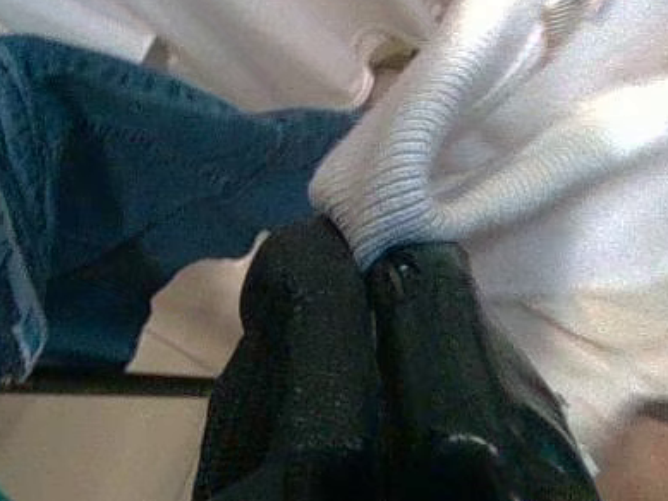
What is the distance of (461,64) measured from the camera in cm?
8.9

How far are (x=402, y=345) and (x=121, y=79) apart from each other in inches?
13.41

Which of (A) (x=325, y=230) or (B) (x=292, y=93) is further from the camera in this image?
(B) (x=292, y=93)

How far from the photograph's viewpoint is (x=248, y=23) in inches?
24.63

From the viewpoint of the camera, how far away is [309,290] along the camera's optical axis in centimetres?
7.4

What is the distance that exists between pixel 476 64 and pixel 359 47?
2.274 ft

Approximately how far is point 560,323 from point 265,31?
1.881 feet

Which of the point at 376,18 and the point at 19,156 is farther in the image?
the point at 376,18

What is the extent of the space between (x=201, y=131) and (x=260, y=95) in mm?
312

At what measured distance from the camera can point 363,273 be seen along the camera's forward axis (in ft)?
0.259

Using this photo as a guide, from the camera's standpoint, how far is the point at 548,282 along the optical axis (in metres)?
0.120

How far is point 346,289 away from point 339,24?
2.216 feet

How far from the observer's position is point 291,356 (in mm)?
66

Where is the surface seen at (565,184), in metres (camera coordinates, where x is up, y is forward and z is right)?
(0.010, 0.104, 0.034)

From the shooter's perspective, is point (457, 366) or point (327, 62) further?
point (327, 62)

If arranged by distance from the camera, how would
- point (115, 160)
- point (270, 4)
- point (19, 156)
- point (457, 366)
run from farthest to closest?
point (270, 4)
point (115, 160)
point (19, 156)
point (457, 366)

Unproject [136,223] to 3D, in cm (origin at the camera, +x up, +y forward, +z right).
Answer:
(2.0, 52.9, -15.5)

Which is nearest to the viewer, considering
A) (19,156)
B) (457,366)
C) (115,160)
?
(457,366)

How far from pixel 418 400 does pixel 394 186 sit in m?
0.027

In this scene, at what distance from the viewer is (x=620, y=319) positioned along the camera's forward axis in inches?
5.09

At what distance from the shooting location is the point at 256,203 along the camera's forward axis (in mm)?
524

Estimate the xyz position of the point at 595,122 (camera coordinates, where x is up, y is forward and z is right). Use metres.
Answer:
(0.019, 0.106, 0.040)

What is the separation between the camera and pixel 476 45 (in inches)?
3.57
